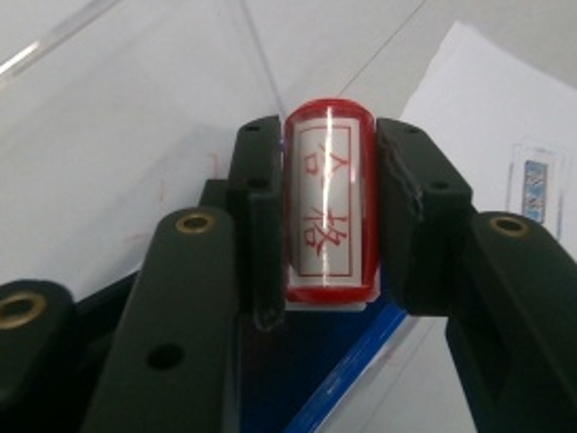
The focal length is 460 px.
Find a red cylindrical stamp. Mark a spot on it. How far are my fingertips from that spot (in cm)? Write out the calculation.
Where the fingertips would meet: at (316, 180), depth ≈ 10.8 cm
Red cylindrical stamp: at (328, 201), depth ≈ 10.5 cm
Ahead = object depth − fingertip depth = 10.5 − 10.8 = -0.3 cm
Right of the fingertips ≈ 0.3 cm
Down from the fingertips ≈ 0.5 cm
Total distance = √(ahead² + right² + down²) = √((-0.3)² + 0.3² + 0.5²) = 0.7 cm
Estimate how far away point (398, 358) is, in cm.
17.7
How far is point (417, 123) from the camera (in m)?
0.213
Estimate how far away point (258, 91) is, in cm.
21.6
